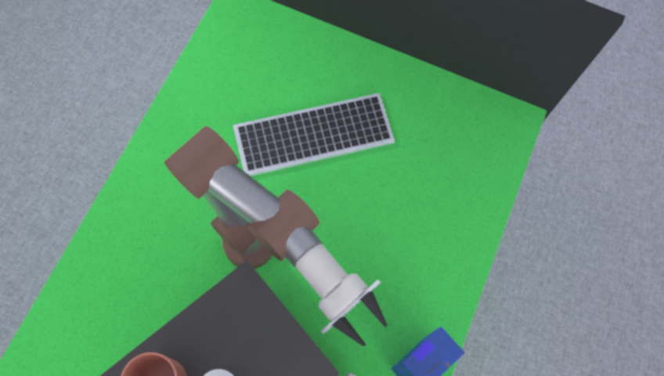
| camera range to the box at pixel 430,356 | 4.0 ft |
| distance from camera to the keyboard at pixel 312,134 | 5.0 ft |
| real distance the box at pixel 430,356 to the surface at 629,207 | 5.2 ft |
